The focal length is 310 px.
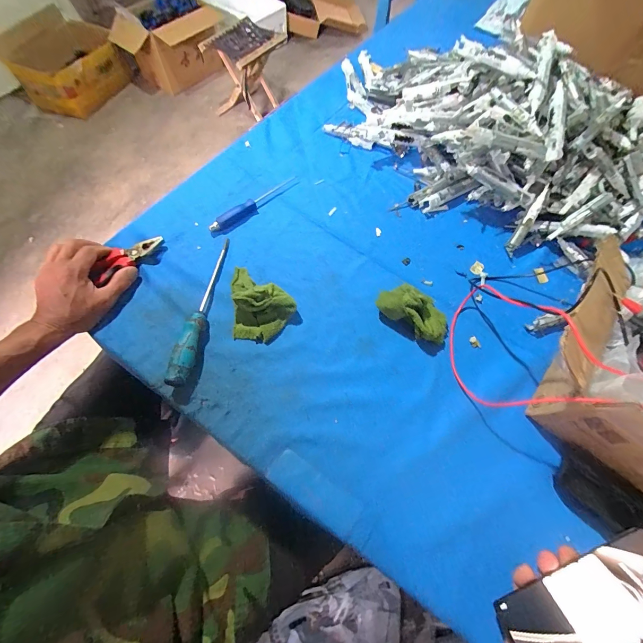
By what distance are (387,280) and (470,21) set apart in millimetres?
1141

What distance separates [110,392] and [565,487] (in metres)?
0.692

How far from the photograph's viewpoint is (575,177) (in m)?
0.495

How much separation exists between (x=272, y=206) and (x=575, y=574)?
24.09 inches

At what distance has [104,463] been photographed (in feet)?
1.578

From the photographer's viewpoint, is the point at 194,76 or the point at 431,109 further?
the point at 194,76

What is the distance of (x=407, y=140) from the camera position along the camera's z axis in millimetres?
600

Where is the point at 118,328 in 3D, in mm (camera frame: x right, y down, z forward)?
(-293, 10, 448)

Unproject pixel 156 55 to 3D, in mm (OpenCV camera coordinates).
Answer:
(-881, -1423, 1657)

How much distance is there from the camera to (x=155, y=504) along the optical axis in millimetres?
399

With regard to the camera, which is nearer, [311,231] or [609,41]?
[311,231]

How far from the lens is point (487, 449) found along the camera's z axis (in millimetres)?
396

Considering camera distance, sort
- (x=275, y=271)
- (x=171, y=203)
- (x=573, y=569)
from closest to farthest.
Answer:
(x=573, y=569), (x=275, y=271), (x=171, y=203)

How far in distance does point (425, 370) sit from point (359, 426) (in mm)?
124

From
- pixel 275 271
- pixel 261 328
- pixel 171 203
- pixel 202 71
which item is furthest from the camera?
pixel 202 71

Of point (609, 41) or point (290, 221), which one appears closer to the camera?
point (290, 221)

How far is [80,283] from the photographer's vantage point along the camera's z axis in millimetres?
432

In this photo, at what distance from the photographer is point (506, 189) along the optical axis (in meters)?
0.511

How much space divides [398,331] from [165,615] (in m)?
0.439

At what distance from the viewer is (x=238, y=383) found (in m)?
0.419

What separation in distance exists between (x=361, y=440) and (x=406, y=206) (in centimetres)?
40.9

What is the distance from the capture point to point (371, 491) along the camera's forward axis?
37.4 centimetres

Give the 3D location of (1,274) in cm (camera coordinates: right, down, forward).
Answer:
(-128.1, -19.0, 124.2)
